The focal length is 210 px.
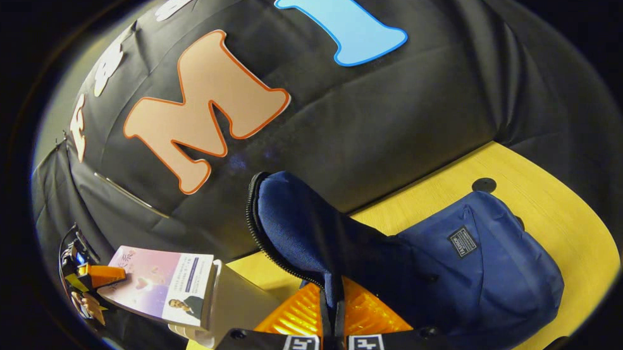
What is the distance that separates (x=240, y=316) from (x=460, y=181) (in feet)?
1.65

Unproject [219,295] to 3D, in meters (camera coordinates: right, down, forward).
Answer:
(-0.162, 0.218, 0.252)

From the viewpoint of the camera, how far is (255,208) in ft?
0.39

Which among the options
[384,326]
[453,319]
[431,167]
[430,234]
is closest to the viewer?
[384,326]

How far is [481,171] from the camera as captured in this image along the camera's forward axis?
0.982 ft

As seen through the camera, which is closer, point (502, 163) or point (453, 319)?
point (453, 319)

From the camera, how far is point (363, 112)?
335mm

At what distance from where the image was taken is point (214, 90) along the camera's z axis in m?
0.31

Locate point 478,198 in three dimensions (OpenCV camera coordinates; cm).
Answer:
(25.8, 3.4, 23.5)

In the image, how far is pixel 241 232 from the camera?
49.8 cm

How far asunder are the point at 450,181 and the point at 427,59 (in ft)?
0.92

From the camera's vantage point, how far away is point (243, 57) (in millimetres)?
289

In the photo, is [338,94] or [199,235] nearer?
[338,94]

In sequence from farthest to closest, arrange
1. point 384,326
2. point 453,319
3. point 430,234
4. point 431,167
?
point 431,167 → point 430,234 → point 453,319 → point 384,326

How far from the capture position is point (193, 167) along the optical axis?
1.269 ft

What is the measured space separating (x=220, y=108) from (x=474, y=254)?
484 mm

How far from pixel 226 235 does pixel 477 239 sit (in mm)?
567

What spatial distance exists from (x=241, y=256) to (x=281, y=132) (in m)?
0.46

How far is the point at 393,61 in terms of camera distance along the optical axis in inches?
11.05

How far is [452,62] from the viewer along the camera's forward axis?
0.26 meters

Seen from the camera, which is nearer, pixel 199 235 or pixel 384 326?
pixel 384 326

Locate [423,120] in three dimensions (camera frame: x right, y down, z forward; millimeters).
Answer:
(209, -124, 332)

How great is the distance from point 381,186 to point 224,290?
386mm
